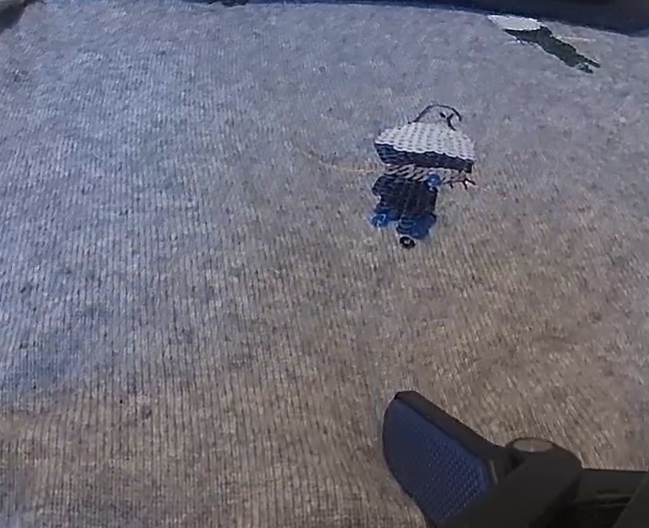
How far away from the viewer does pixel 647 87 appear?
0.318 meters

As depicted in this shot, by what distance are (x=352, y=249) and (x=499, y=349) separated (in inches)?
1.94

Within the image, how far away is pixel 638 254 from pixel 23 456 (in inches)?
7.31

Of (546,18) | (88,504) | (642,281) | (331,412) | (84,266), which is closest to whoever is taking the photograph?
(88,504)

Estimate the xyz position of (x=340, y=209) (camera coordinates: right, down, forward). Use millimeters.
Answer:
(5, -16, 207)

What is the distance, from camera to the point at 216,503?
0.130 m

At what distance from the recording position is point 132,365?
152 millimetres

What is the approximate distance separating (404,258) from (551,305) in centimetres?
4.4

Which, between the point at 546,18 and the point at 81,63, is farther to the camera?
the point at 546,18

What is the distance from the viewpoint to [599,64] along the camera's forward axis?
1.071ft

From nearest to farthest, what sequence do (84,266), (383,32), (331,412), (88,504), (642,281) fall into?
1. (88,504)
2. (331,412)
3. (84,266)
4. (642,281)
5. (383,32)

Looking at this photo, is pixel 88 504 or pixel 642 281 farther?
pixel 642 281

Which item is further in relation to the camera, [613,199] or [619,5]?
[619,5]

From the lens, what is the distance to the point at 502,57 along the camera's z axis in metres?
0.307

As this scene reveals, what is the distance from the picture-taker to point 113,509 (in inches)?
4.91

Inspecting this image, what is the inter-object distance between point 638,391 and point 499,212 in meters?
0.075

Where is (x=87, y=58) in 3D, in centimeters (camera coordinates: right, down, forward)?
(-9.0, -8.0, 25.5)

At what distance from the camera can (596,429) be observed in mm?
157

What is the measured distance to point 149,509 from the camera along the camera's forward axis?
12.6 cm

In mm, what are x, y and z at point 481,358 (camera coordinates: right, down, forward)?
(39, 23, 170)

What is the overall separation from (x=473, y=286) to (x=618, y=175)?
99mm

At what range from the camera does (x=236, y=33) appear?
0.957 ft

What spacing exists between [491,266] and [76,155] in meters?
0.131
